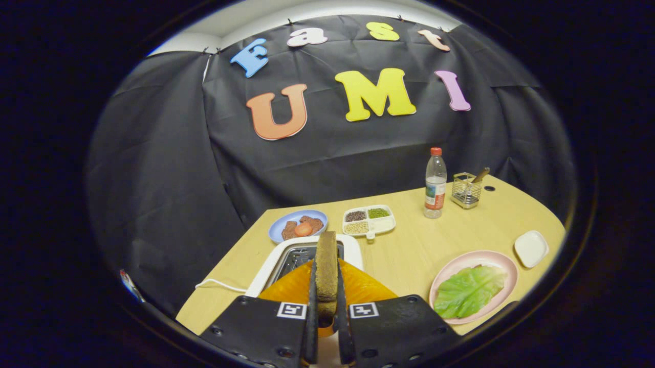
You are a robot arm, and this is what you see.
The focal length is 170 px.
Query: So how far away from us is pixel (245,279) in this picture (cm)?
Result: Around 30.3 cm.
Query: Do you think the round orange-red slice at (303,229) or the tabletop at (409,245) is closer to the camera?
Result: That's the tabletop.
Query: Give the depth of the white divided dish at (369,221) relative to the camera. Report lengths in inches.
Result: It's roughly 19.0 in from the lens.
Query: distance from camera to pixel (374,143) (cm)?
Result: Pixel (374,143) sits about 74.0 cm away.
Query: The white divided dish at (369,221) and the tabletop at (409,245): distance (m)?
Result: My estimate is 0.160 m.
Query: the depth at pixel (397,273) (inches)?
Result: The depth is 10.8 in.
